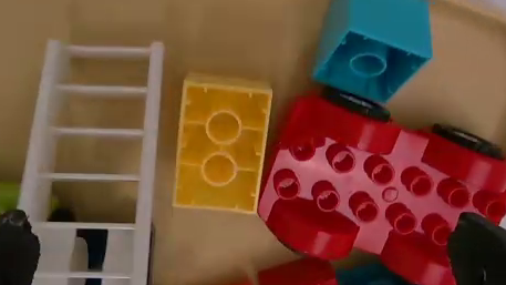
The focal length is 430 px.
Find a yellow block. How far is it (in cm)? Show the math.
Position in the image: (220, 145)
Edges: (214, 209), (228, 80)
Size in the image = √((228 - 214)² + (209 - 80)²) = 130 px
Physical size ≈ 5.0 cm
Distance from the camera = focal length · physical size / size in the image = 430 · 5.0 / 130 = 16.5 cm
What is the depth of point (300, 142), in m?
0.16
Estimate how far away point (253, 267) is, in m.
0.20
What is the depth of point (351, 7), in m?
0.15
